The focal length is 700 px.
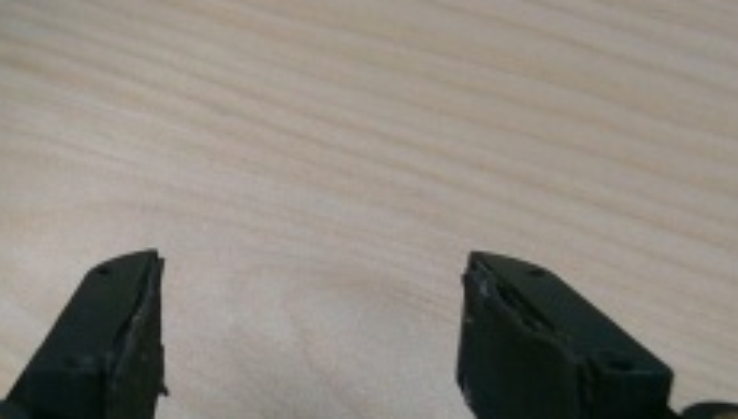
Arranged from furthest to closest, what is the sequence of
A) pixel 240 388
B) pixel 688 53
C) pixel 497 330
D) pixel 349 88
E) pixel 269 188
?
pixel 688 53
pixel 349 88
pixel 269 188
pixel 240 388
pixel 497 330

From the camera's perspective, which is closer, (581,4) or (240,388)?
(240,388)

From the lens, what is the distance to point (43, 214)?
0.15 meters

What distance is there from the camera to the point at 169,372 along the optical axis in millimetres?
134

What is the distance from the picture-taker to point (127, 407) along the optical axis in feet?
0.23

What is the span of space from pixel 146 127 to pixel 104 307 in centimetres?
9.9

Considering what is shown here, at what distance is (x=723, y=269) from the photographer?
0.17 m

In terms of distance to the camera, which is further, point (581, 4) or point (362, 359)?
point (581, 4)

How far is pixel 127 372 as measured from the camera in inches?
2.78

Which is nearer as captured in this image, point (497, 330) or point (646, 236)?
point (497, 330)

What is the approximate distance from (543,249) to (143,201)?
0.09 meters

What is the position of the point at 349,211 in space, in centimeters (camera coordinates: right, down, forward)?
(-0.5, 0.1, 16.2)

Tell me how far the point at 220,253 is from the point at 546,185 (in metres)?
0.08

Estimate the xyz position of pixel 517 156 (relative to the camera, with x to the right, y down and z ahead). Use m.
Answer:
(0.034, -0.012, 0.178)

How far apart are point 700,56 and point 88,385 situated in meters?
0.19

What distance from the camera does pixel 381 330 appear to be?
0.15 metres

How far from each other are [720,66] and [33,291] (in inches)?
7.17

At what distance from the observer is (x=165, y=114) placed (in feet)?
0.56

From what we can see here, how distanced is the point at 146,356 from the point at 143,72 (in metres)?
0.12

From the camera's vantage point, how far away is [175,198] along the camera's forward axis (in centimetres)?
15.8

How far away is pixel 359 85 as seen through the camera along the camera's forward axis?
0.606 feet

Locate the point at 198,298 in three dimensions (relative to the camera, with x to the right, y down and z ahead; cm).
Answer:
(-3.6, 1.9, 14.4)

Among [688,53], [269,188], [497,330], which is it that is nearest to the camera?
[497,330]
